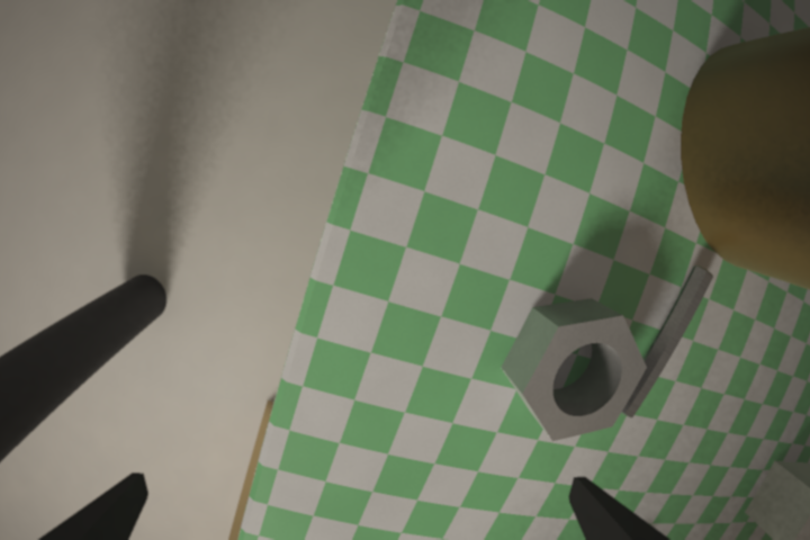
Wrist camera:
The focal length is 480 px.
Does the extended centerline of the gripper come within 0.012 m of the point at (404, 449)? Return a boolean. -> False
alignment move for the block? Report lengths in meters. -> The offset is 0.220 m right and 0.072 m down.
Which way should you move, and how far in each direction, so you point directly at the driver bit? Report lengths in meters. -> Slide 0.110 m right and 0.020 m up.
What lateral and vertical jog brings the TCP onto the line toward the nut? Report lengths in meters. -> Slide 0.079 m right and 0.007 m up.
Give the along-axis distance from the fingertip plane to the block. Report lengths in meters. -> Approximately 0.034 m.
Check the distance from my fingertips to the point at (749, 474). Report lengths in meters. -> Close to 0.219 m.
Describe the move, relative to the hand, that would put the fingertips at the point at (255, 497). Report lengths in meters. -> To get to the point at (255, 497): 0.037 m left, 0.040 m down and 0.048 m forward.
